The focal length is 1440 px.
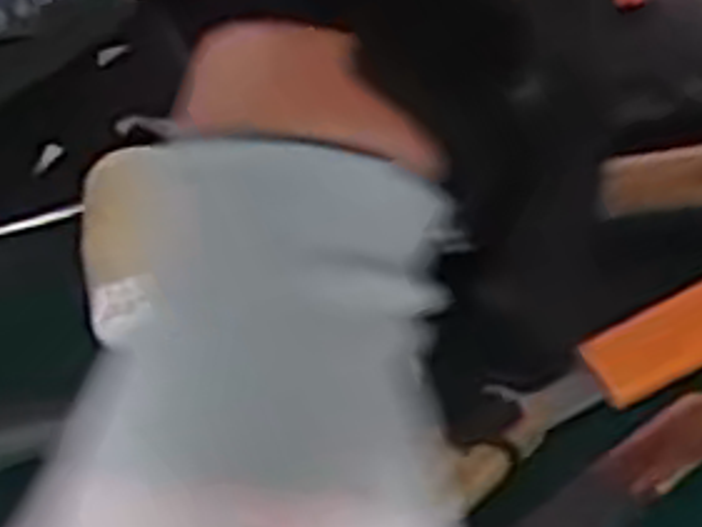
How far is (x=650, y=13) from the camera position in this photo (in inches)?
24.99

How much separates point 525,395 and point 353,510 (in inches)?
10.04

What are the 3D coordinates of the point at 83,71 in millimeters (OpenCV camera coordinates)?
(-121, -87, 646)

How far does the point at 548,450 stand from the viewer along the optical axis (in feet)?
1.564

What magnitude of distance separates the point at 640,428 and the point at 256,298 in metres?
0.270

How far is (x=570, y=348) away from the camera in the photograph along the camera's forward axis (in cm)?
48.2

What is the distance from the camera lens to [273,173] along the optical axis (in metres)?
0.240

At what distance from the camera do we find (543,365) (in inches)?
18.91

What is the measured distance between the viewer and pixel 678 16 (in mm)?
628

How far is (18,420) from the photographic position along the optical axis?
484mm

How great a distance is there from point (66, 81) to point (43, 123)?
0.028 metres

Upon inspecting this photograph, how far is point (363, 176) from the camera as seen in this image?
0.809 feet

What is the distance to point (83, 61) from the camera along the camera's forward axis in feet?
2.130

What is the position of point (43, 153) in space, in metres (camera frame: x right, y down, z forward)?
(-0.131, -0.047, 0.610)

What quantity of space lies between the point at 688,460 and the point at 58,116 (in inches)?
12.47

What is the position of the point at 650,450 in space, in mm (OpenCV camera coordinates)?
(95, 59, 458)

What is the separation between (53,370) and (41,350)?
12 mm

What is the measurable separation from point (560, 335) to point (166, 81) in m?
0.245
